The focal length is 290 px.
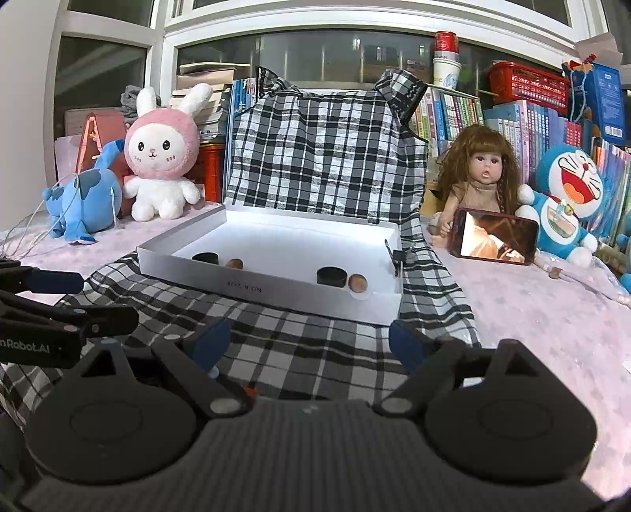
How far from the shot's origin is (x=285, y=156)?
564 millimetres

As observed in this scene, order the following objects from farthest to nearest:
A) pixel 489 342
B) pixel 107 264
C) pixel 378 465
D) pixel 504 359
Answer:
pixel 107 264 > pixel 489 342 > pixel 504 359 > pixel 378 465

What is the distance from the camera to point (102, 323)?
0.139 meters

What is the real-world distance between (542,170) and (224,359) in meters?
0.633

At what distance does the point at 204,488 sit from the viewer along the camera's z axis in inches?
1.28

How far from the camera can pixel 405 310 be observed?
288mm

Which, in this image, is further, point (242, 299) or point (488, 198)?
point (488, 198)

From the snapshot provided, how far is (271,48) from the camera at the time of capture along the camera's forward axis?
797mm

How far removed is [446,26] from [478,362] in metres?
0.897

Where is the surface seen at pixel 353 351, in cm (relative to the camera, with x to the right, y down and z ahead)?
(3.4, 8.3, 23.1)

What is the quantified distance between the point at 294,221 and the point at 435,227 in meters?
0.257

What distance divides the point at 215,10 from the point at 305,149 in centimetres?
64.7

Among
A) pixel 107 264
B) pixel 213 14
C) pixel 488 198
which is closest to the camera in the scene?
pixel 107 264

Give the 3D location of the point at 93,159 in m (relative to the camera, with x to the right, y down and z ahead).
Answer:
(-0.521, -0.218, 0.534)

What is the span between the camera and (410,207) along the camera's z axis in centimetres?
54.3

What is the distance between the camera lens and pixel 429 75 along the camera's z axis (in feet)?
2.405

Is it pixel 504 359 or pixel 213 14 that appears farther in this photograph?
pixel 213 14

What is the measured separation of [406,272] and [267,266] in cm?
18.0

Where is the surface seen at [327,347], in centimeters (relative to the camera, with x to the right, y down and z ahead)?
(1.3, 7.9, 23.0)

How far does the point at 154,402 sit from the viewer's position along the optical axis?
5.1 cm

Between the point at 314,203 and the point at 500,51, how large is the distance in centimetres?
72.2

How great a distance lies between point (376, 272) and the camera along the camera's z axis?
35.9 centimetres

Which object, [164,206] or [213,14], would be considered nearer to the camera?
[164,206]
